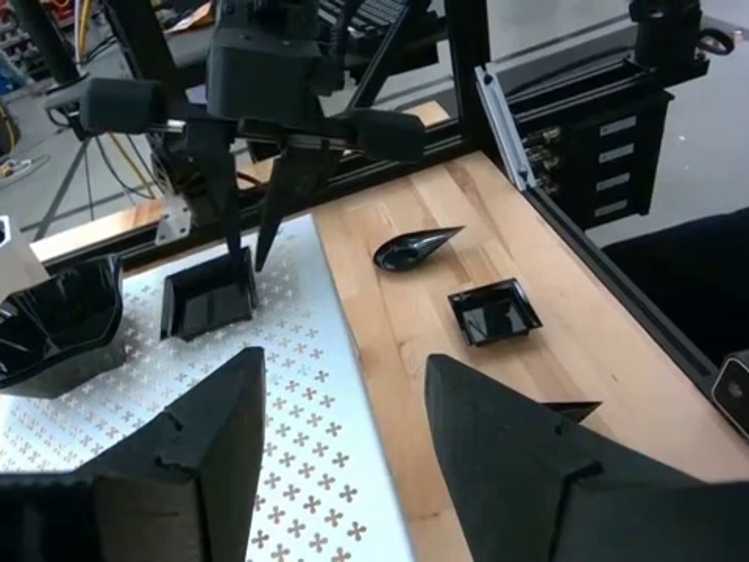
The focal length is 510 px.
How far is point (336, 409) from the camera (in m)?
0.239
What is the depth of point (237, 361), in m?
0.100
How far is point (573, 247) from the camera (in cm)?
47.5
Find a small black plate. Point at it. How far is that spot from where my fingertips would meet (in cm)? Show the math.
Where the fingertips would meet: at (349, 374), depth ≈ 11.0 cm
Small black plate: at (493, 313), depth ≈ 42.9 cm
Forward = object depth − fingertip depth = 42.9 − 11.0 = 31.9 cm
Right of the fingertips ≈ 15.3 cm
Down from the fingertips ≈ 0.4 cm
Straight-line distance = √(forward² + right² + down²) = √(31.9² + 15.3² + 0.4²) = 35.4 cm
